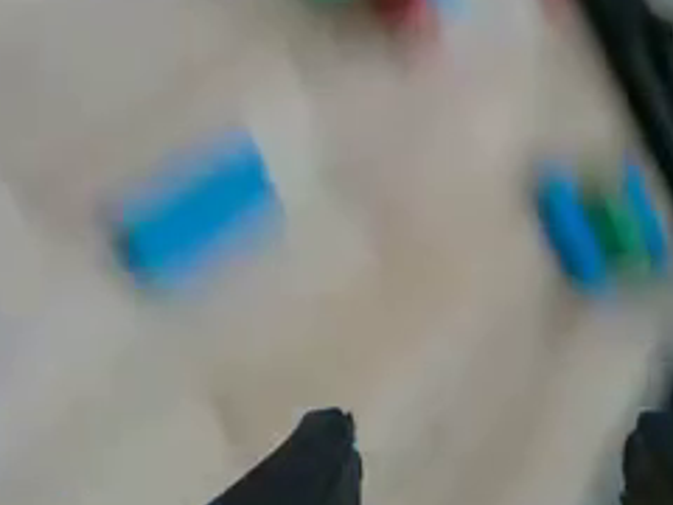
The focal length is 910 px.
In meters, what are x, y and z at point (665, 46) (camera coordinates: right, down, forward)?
(0.245, -0.153, 0.662)

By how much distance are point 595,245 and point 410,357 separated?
0.597 feet

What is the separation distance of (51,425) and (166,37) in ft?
0.548

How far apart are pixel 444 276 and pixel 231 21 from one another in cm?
16.7

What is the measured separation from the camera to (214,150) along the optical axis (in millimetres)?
394

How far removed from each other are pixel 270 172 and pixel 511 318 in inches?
6.96

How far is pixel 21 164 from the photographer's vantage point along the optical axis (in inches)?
13.17

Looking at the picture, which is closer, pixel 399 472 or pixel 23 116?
pixel 23 116

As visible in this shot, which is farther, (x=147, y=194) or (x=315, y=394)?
(x=315, y=394)

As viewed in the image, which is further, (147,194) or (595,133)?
(595,133)

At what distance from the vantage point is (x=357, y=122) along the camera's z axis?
1.504 feet

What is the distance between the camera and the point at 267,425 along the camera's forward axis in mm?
381

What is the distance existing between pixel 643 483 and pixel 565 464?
0.444 m

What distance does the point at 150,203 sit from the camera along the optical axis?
0.367 meters

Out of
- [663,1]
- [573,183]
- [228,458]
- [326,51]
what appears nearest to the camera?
[228,458]

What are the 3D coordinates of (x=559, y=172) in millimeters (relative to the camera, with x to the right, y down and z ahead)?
(144, -51, 576)

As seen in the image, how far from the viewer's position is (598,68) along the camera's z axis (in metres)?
0.639

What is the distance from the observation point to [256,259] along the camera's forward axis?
39.6 centimetres

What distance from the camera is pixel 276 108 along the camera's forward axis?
0.424 meters

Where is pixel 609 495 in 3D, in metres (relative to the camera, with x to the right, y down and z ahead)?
(0.167, 0.148, 0.537)

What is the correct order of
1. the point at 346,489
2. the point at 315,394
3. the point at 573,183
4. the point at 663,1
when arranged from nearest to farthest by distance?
the point at 346,489 → the point at 315,394 → the point at 573,183 → the point at 663,1

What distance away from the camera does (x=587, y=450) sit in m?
0.531

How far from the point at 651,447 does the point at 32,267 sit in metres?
0.274
